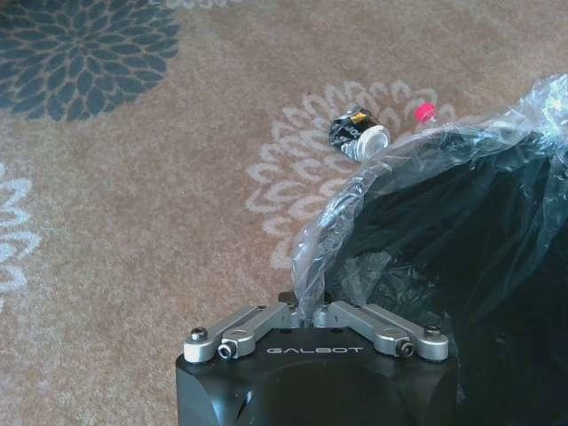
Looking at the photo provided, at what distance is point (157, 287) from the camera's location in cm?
47.9

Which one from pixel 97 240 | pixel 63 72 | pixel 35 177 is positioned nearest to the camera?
pixel 97 240

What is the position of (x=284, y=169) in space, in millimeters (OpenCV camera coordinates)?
(-1, -79, 566)

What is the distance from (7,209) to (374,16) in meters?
0.76

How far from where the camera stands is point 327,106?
62.5 cm

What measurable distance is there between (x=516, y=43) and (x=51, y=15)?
0.94m

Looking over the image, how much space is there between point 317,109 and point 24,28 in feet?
1.93

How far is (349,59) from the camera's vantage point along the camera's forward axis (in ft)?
2.22

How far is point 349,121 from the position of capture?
0.56 m

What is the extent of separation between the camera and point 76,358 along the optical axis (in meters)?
0.44

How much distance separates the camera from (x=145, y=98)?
61.2 centimetres

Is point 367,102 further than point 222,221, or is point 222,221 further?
point 367,102

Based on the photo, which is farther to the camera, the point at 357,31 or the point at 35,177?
the point at 357,31

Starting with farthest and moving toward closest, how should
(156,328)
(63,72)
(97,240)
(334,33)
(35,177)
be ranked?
(334,33)
(63,72)
(35,177)
(97,240)
(156,328)

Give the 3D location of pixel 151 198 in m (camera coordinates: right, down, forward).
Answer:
(-0.205, -0.030, 0.534)

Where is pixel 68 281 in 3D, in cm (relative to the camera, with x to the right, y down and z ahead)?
(-29.7, 8.8, 47.6)

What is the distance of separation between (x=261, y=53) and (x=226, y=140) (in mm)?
213

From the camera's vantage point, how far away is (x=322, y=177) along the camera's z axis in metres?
0.56

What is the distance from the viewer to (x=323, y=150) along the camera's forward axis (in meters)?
0.58

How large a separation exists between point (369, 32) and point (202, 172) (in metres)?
0.46

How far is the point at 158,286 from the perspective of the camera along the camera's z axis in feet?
1.57

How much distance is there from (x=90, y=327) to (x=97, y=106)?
376 mm

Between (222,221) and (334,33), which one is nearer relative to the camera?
(222,221)
